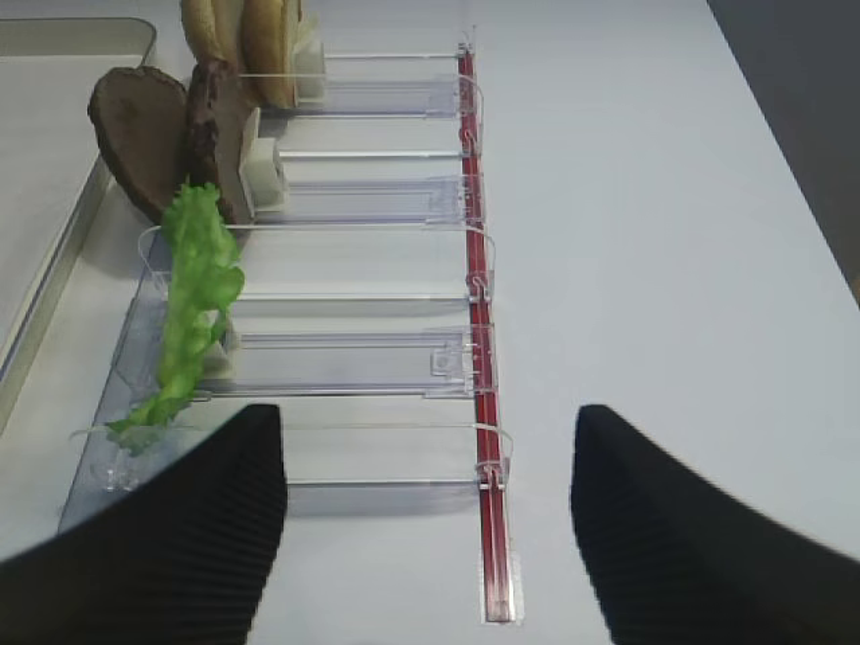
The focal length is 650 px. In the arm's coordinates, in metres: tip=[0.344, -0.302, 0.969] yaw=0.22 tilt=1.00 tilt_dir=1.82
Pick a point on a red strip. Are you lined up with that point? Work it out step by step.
Red strip: pixel (493, 518)
Spot straight below the gripper: (452, 617)
Error right in the picture ≈ 0.019 m
Error up in the picture ≈ 0.040 m
Picture right, in the arm's axes = (cos(yaw), sin(yaw)) = (cos(0.22), sin(0.22)) = (0.976, 0.218)
Picture up, in the arm's axes = (-sin(yaw), cos(yaw)) = (-0.218, 0.976)
Move = error right × picture right + error up × picture up = 0.019 × (0.976, 0.218) + 0.040 × (-0.218, 0.976) = (0.010, 0.043) m
Goal = tip + move = (0.344, -0.302) + (0.010, 0.043) = (0.354, -0.259) m
Distance to move = √(0.010² + 0.043²) = 0.044 m
Lined up (within 0.02 m)? 0.044 ≥ 0.02, so no
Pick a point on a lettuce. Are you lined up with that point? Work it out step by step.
Lettuce: pixel (207, 281)
Spot straight below the gripper: (452, 617)
Error right in the picture ≈ -0.088 m
Error up in the picture ≈ 0.100 m
Picture right, in the arm's axes = (cos(yaw), sin(yaw)) = (cos(0.22), sin(0.22)) = (0.976, 0.218)
Picture up, in the arm's axes = (-sin(yaw), cos(yaw)) = (-0.218, 0.976)
Move = error right × picture right + error up × picture up = -0.088 × (0.976, 0.218) + 0.100 × (-0.218, 0.976) = (-0.108, 0.078) m
Goal = tip + move = (0.344, -0.302) + (-0.108, 0.078) = (0.236, -0.224) m
Distance to move = √((-0.108)² + 0.078²) = 0.133 m
Lined up (within 0.02 m)? 0.133 ≥ 0.02, so no
